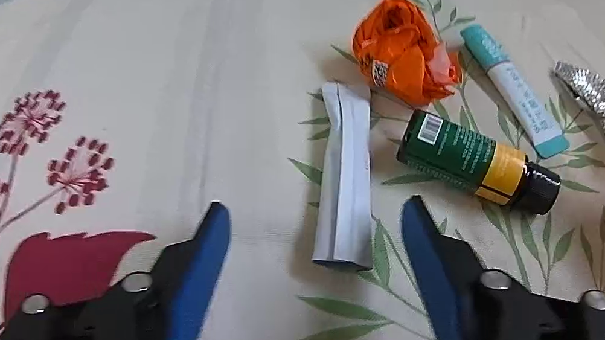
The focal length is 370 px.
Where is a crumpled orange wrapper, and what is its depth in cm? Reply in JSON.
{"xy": [401, 56], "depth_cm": 16.4}
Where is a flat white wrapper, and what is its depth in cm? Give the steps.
Location: (343, 171)
Edges: (322, 175), (370, 177)
Apparent size = √((370 - 322)² + (177 - 175)²) = 48 px
Physical size ≈ 1.8 cm
Distance = focal length × physical size / apparent size = 370 × 1.8 / 48 = 13.9 cm
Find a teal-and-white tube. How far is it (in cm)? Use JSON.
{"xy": [515, 92], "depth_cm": 17.4}
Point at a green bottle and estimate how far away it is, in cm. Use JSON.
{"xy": [461, 150], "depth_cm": 13.3}
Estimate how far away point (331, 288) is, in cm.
12.0
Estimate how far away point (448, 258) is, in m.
0.085
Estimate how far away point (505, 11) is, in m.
0.241
